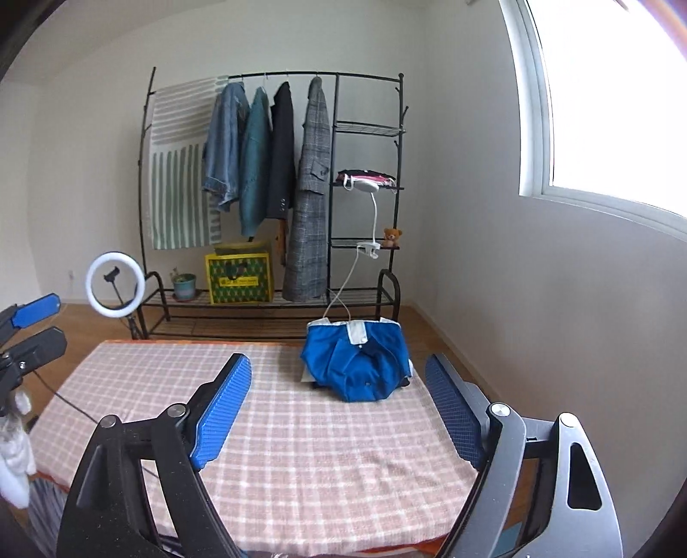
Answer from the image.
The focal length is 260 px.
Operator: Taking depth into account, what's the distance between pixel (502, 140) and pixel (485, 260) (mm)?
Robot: 604 millimetres.
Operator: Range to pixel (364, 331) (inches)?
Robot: 30.6 inches.
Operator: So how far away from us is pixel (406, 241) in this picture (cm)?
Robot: 184.7 centimetres.
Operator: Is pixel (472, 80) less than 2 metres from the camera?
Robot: Yep.
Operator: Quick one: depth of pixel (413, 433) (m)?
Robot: 0.517 metres.
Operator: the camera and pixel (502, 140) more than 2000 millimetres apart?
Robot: Nope.
